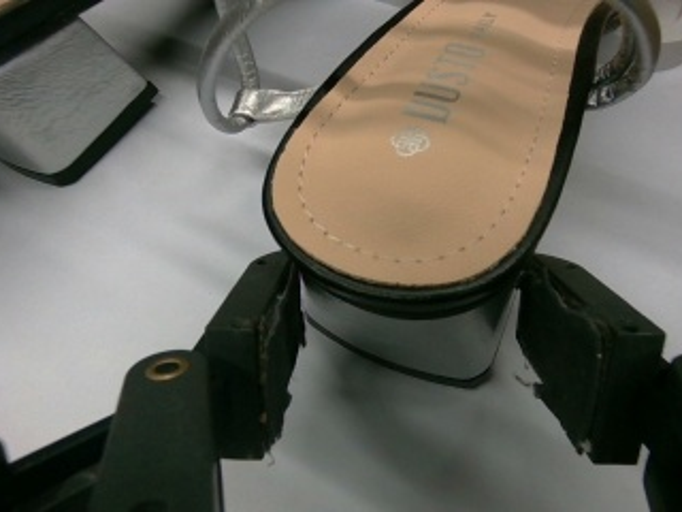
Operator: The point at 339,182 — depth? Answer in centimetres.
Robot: Approximately 8.0cm
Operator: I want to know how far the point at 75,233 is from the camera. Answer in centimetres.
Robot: Approximately 14.9cm
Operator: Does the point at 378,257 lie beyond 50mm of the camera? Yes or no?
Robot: Yes
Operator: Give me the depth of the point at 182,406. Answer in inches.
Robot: Approximately 2.2in
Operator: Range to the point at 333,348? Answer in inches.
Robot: Approximately 4.8in
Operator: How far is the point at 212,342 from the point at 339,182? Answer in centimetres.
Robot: Approximately 3.4cm
